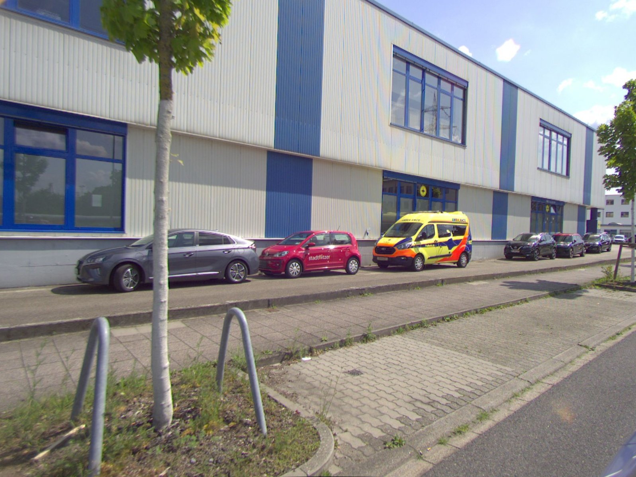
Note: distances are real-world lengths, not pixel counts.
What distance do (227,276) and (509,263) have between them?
14819 millimetres

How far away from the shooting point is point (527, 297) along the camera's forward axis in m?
8.72

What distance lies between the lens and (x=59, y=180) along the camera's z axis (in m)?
10.1

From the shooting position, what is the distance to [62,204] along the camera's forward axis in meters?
10.2

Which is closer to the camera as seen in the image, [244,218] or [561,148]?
[244,218]

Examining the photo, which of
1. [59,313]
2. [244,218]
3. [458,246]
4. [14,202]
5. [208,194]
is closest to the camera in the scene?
[59,313]

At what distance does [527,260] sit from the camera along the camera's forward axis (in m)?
21.5

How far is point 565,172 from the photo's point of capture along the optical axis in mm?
29794

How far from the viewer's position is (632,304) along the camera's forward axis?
8.82 metres

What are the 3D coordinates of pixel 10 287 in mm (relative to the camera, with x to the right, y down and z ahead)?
(-7129, 1101, 9442)

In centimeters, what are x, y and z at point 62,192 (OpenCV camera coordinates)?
(-644, -111, 1021)

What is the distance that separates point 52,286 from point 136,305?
400 cm

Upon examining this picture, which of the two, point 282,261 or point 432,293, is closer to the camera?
point 432,293

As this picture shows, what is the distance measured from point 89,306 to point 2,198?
4408mm

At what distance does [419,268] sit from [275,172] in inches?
253

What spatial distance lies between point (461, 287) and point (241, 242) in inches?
231

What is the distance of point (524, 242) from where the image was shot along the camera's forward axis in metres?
22.7

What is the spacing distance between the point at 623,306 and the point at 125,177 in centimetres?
1260

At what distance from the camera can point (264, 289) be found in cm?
958

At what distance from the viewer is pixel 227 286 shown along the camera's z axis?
1011 cm

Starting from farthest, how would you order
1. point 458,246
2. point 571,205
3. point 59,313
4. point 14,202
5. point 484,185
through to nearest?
point 571,205 → point 484,185 → point 458,246 → point 14,202 → point 59,313

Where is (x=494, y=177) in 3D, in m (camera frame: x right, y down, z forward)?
(10.38, -3.45, 22.78)

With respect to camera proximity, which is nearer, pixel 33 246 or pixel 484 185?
pixel 33 246
